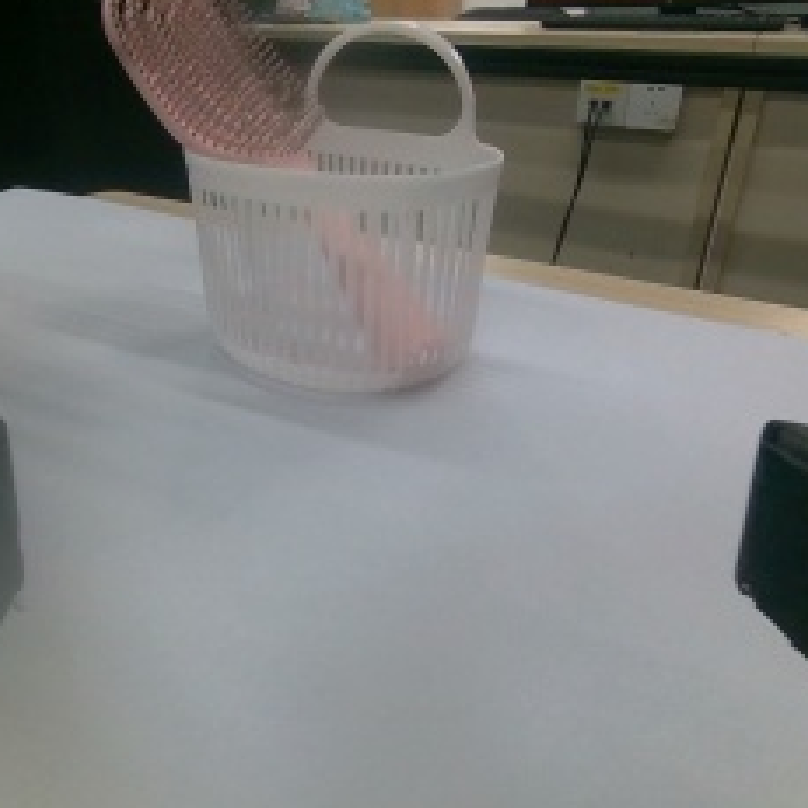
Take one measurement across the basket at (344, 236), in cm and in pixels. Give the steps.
Actual size ~ 12.3 cm
Edge pixels: (200, 232), (494, 191)
Size in the image = sqrt((494 - 200)**2 + (232 - 191)**2) = 297 px
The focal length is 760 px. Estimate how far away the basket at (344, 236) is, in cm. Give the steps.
Depth = focal length * actual size / size in the image = 760 * 12.3 / 297 = 31.5 cm
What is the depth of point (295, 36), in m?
1.473
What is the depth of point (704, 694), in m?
0.189
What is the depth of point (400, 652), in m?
0.203
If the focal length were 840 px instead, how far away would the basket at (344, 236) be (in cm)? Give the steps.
Depth = focal length * actual size / size in the image = 840 * 12.3 / 297 = 34.8 cm
